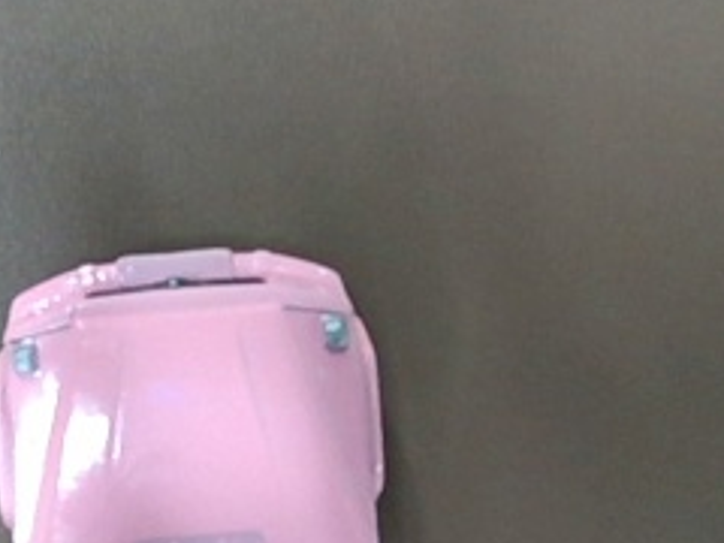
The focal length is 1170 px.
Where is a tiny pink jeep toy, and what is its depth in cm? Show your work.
Location: (182, 396)
Opposite edges: (2, 506), (382, 464)
Apparent size = √((382 − 2)² + (506 − 464)²) = 382 px
Actual size ≈ 4.9 cm
Distance = focal length × actual size ÷ apparent size = 1170 × 4.9 ÷ 382 = 15.0 cm
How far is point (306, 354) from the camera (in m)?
0.149
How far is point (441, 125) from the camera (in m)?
0.173
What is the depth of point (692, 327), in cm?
18.1
